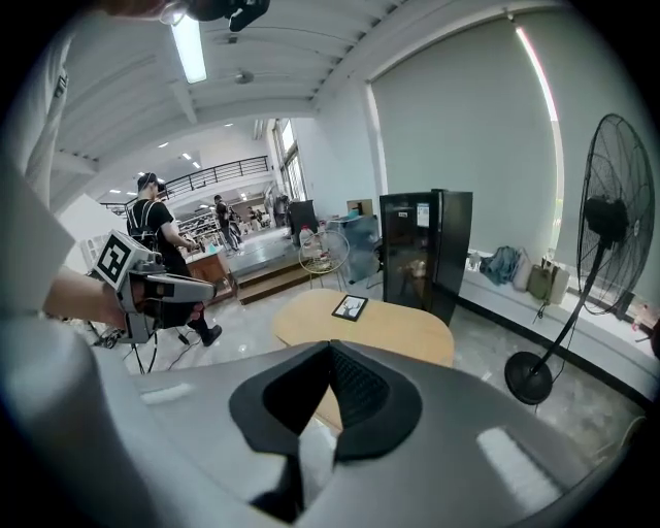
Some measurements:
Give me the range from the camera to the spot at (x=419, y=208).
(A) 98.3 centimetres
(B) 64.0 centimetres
B
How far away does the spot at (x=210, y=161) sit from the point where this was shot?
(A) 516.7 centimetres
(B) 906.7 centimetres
A
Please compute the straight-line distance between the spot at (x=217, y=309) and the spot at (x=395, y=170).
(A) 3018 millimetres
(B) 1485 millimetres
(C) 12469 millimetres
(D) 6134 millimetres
A
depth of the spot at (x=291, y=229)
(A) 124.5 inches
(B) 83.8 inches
A
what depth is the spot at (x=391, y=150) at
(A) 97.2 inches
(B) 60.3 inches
B
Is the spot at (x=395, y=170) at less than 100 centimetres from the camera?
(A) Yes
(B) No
B
